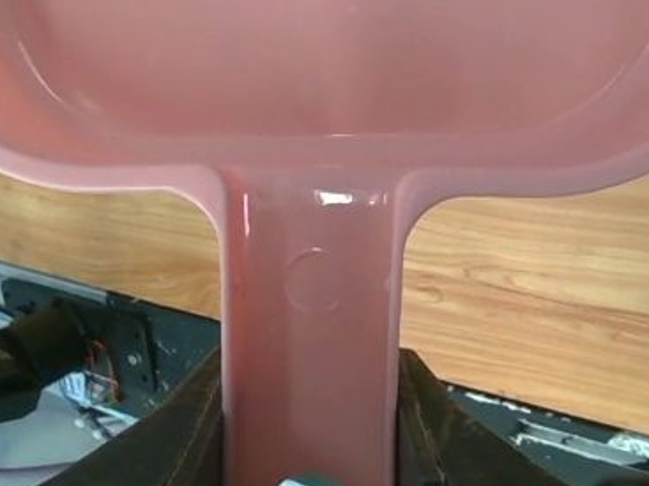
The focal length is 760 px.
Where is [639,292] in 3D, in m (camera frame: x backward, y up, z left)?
(-0.374, -0.025, -0.155)

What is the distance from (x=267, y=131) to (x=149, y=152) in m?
0.026

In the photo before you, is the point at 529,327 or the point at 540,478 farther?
the point at 529,327

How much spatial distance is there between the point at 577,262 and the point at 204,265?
0.271 m

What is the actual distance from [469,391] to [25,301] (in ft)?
1.449

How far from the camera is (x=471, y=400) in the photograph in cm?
45.4

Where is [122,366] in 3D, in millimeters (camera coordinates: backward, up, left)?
(-644, -106, 173)

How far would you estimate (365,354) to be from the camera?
110 millimetres

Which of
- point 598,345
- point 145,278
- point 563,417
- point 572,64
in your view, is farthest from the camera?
point 145,278

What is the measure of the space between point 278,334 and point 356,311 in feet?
0.039

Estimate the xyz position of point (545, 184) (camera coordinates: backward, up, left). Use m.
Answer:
(-0.106, 0.008, -0.031)

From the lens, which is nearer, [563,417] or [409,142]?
[409,142]

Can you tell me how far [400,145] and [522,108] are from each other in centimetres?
2.6

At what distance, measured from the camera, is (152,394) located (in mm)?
634

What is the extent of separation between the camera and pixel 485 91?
13.3 centimetres

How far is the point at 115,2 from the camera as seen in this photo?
133 millimetres

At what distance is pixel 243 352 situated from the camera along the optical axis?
111 millimetres

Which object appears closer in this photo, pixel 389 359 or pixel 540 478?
pixel 540 478

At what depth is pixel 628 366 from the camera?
390 millimetres

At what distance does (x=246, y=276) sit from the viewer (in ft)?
0.363

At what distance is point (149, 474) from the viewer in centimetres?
8.4

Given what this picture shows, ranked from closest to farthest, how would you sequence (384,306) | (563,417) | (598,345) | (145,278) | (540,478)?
(540,478) < (384,306) < (598,345) < (563,417) < (145,278)

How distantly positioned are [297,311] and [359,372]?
0.041 feet
